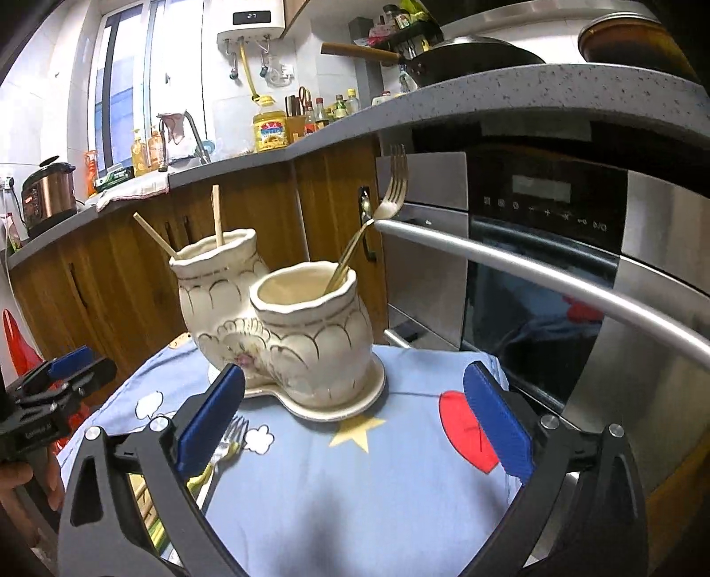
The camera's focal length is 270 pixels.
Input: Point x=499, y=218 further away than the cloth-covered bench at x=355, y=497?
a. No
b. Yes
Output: b
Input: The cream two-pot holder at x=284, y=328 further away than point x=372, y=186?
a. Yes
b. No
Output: b
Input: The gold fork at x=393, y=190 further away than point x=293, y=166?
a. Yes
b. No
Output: b
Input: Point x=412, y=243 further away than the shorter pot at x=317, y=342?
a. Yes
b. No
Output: a
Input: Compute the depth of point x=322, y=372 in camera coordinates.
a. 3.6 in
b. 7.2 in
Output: b
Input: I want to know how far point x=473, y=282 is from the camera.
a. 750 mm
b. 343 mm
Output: b
